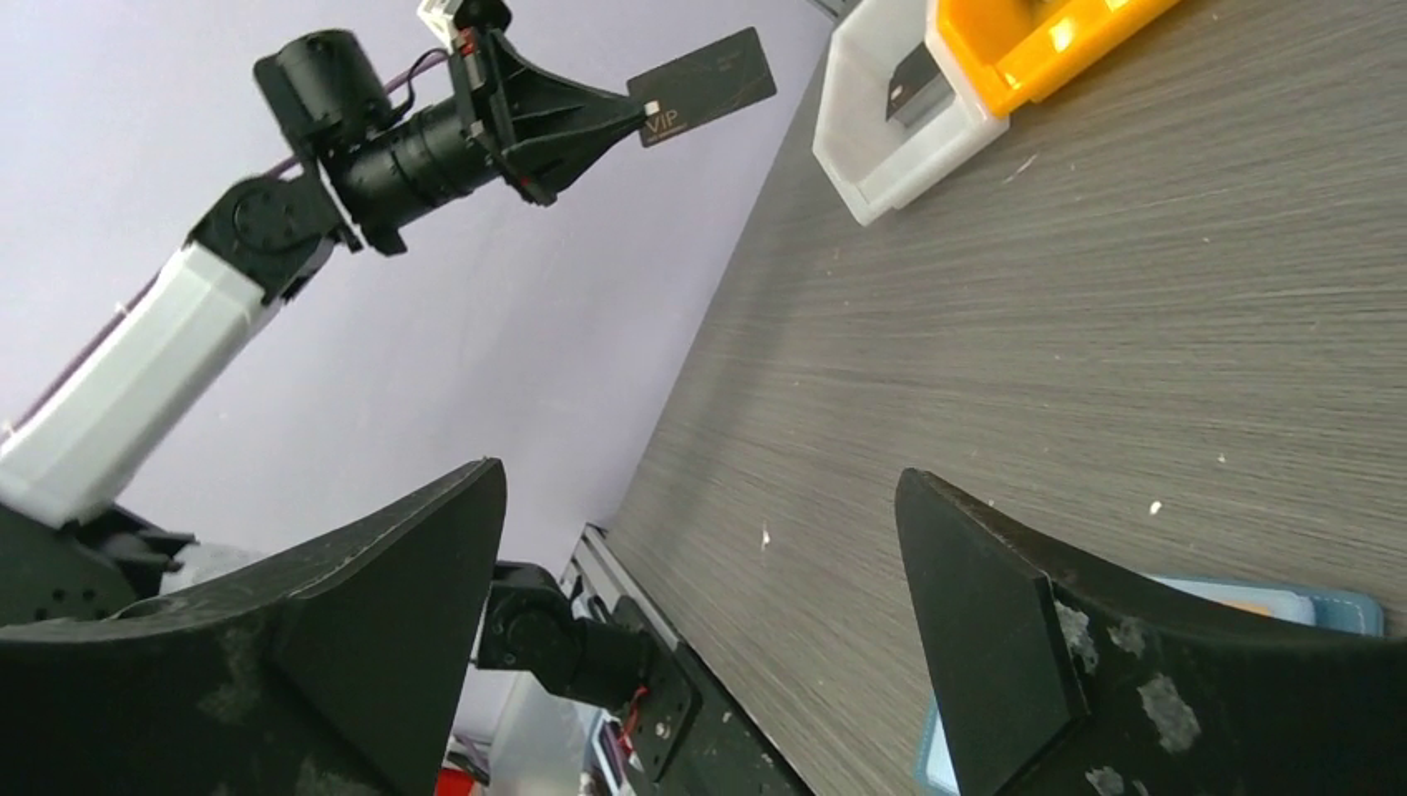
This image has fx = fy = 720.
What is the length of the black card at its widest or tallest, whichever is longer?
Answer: 8 cm.
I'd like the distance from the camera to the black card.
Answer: 42 cm.
